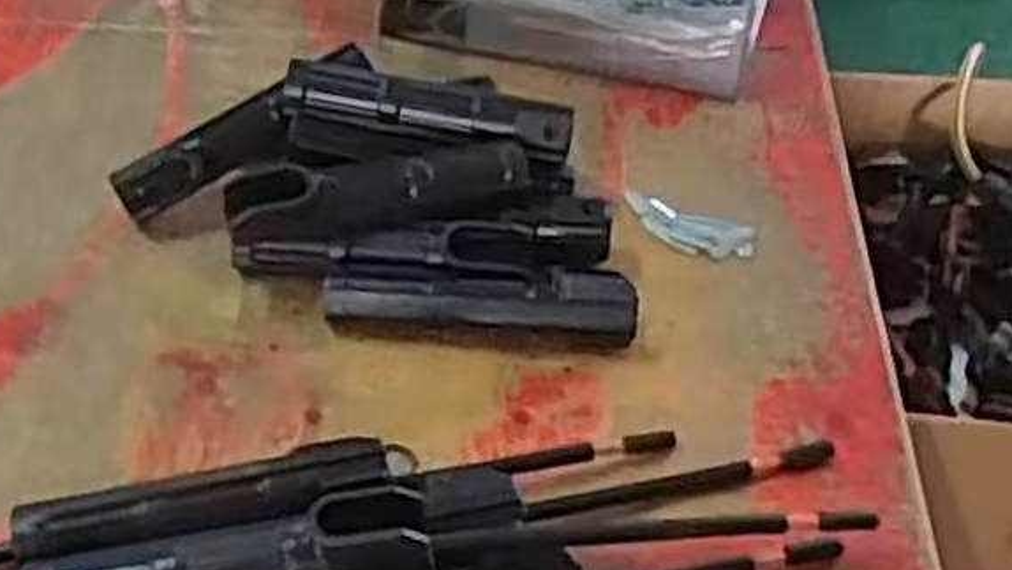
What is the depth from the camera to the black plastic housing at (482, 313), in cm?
64.2
